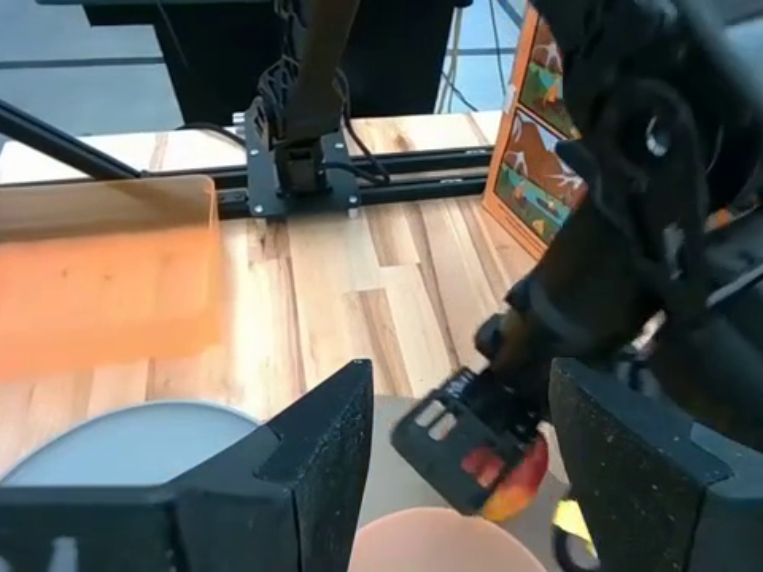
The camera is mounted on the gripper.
remaining gripper advance to the bowl at x=447, y=544? Roughly is fine. Say it as you would aloud. -> seven inches
Tell me whether the bowl at x=447, y=544 is above or below the gripper axis in the wrist view, and how far. Roughly is fine. Say it as you would aloud. -> down nine inches
